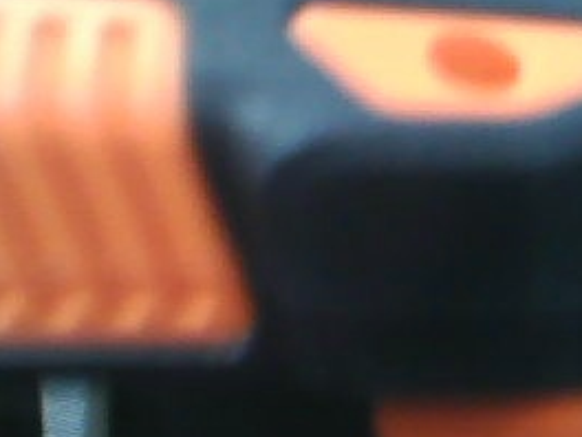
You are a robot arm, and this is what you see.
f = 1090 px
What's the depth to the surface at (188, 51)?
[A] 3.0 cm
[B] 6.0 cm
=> B
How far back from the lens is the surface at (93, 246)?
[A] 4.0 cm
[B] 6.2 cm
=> B
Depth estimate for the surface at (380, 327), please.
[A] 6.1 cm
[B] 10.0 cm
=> A
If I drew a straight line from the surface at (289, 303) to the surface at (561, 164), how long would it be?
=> 1.7 cm
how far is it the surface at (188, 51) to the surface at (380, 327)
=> 1.9 cm
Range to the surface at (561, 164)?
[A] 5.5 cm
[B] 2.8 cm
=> A
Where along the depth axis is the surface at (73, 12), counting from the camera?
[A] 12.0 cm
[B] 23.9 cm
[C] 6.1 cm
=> C
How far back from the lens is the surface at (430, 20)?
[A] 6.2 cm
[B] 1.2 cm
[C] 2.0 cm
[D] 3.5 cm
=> A
